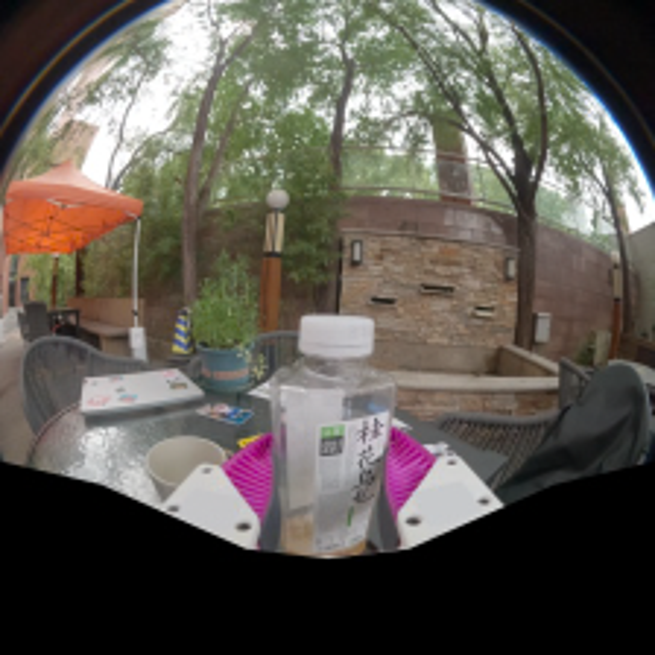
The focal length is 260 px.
[INFO] 3D dist the stone wall at (440, 293) to point (434, 214): 1.12 m
[INFO] distance camera to point (483, 305): 2.98 m
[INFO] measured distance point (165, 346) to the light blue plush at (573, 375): not in this picture
[INFO] green plant pixel: (226, 328)
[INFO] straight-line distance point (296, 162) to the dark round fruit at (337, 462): no dark round fruit visible
